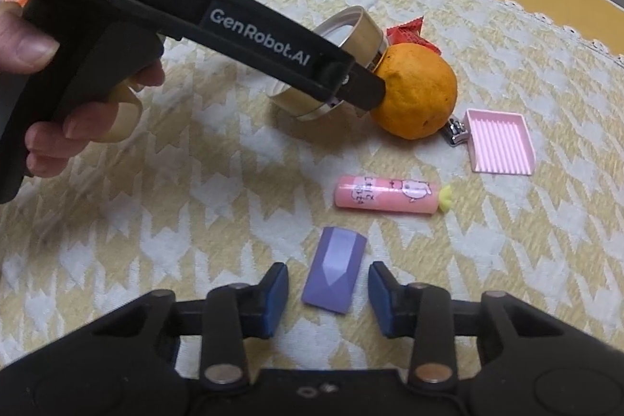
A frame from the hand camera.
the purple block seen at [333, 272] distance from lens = 16.0 centimeters
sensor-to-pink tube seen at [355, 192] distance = 18.0 centimeters
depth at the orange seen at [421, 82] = 17.4 centimeters
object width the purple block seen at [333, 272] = 2.2 centimeters
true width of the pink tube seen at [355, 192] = 1.6 centimeters
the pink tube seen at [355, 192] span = 5.3 centimeters
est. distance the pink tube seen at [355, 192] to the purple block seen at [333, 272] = 4.3 centimeters
